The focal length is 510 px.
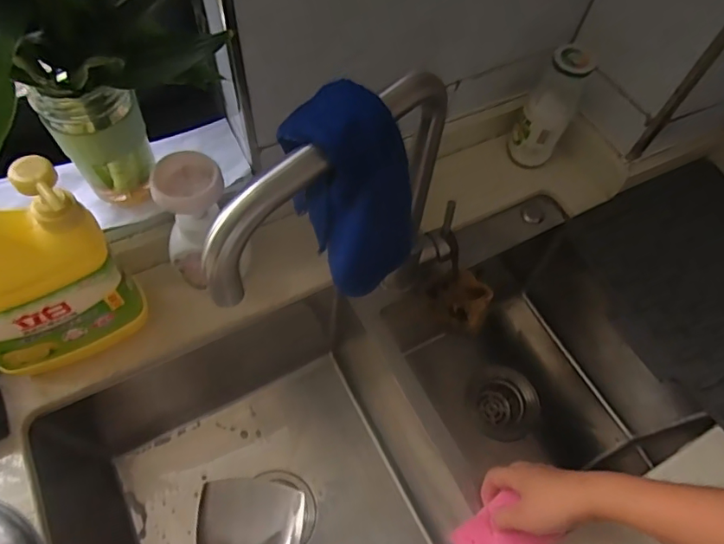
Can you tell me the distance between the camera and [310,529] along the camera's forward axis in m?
0.688

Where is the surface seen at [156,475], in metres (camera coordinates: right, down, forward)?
(-0.282, 0.278, 0.701)

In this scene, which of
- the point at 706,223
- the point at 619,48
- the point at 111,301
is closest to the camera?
the point at 111,301

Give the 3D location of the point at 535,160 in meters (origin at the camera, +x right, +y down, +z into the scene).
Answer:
(0.238, -0.152, 0.702)

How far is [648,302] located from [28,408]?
71.0 cm

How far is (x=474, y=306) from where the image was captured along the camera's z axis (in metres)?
0.605

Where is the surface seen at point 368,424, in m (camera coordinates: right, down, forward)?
(0.009, 0.221, 0.744)

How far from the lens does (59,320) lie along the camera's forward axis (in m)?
0.466

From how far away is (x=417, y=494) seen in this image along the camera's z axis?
697mm

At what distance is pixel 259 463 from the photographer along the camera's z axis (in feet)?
2.385

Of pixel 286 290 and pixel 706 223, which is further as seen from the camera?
pixel 706 223

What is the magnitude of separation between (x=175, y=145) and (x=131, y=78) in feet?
0.543

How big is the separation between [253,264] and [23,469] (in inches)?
11.98

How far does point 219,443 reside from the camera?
733mm

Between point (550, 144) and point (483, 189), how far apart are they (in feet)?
0.346

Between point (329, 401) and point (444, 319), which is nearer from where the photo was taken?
point (444, 319)

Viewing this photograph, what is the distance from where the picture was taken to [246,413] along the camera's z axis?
2.489 feet

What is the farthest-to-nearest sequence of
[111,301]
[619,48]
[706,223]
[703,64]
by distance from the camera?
1. [706,223]
2. [619,48]
3. [703,64]
4. [111,301]

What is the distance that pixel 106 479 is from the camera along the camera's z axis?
66.5 cm

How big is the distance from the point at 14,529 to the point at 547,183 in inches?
28.81

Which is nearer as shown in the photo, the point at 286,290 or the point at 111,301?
the point at 111,301

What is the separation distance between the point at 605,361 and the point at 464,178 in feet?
1.107

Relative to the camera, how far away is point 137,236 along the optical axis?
1.915ft
